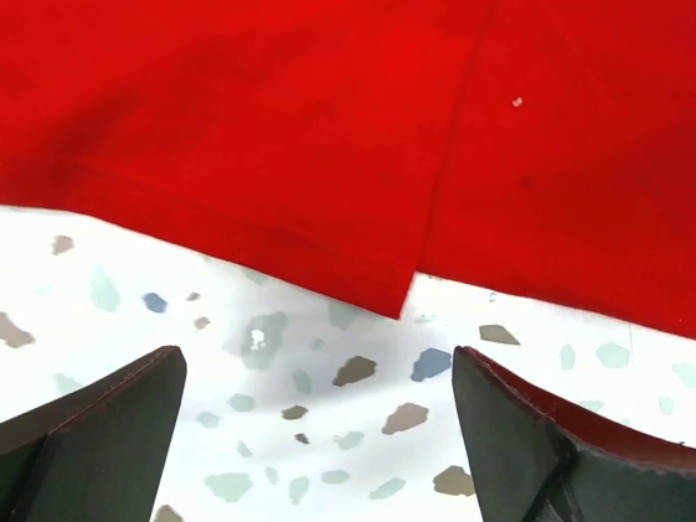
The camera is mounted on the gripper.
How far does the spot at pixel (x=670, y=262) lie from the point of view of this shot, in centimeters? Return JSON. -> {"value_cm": 19.7}
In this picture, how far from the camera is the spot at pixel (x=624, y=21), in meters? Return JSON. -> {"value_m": 0.185}
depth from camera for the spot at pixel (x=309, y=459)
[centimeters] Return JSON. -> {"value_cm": 20.6}
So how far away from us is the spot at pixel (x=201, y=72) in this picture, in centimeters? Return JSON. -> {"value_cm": 18.2}
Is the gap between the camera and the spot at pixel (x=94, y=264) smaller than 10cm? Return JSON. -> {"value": false}
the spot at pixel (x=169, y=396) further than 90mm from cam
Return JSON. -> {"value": true}
